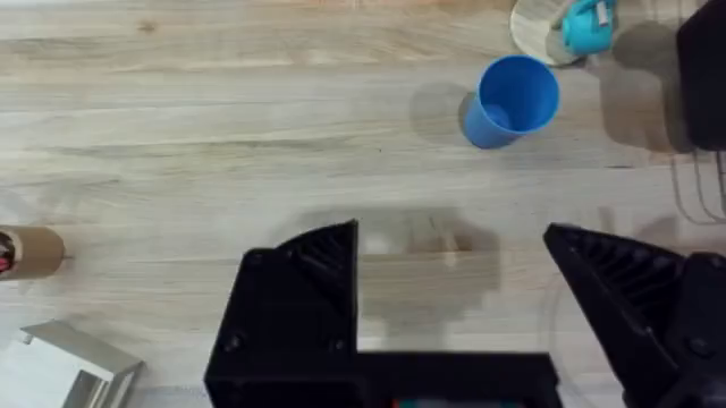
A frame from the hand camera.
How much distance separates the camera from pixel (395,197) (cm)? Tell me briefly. Along the camera's viewing axis, pixel (395,197) is 47.8 centimetres out.
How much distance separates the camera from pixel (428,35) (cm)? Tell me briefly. Along the camera's viewing axis, pixel (428,35) is 49.8 centimetres out.
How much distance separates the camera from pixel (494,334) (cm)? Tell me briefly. Along the camera's viewing axis, pixel (494,334) is 45.9 centimetres out.
